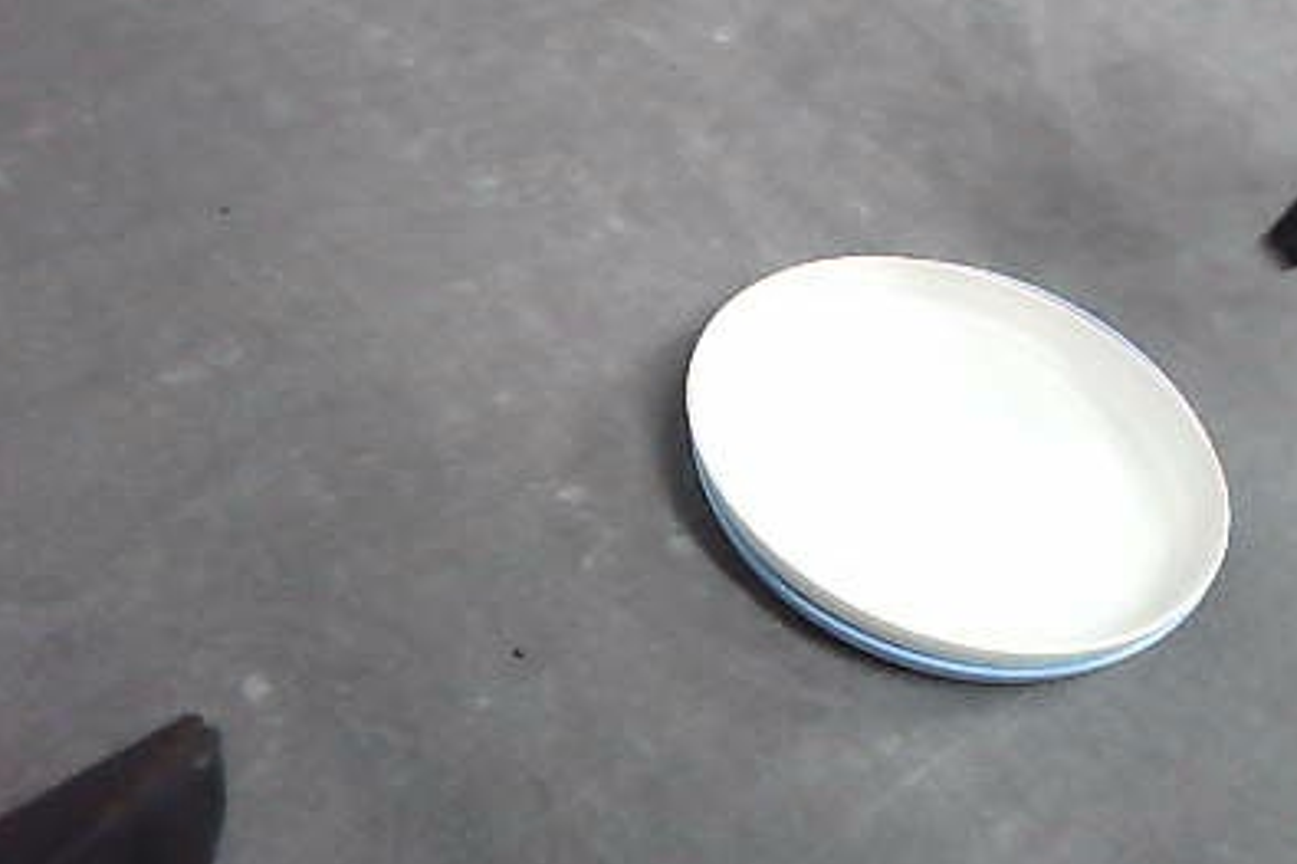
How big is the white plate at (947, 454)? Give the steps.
Real span ≈ 19.9 cm
Edges: (689, 399), (1225, 528)
Span in the image = √((1225 - 689)² + (528 - 399)²) = 551 px
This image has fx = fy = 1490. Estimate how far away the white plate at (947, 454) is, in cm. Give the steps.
Distance = focal length × real span / span in the image = 1490 × 19.9 / 551 = 53.8 cm
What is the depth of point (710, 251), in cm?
63.5
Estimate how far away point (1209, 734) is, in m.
0.51
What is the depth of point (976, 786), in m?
0.48
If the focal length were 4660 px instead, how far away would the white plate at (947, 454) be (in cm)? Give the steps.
Distance = focal length × real span / span in the image = 4660 × 19.9 / 551 = 168.3 cm
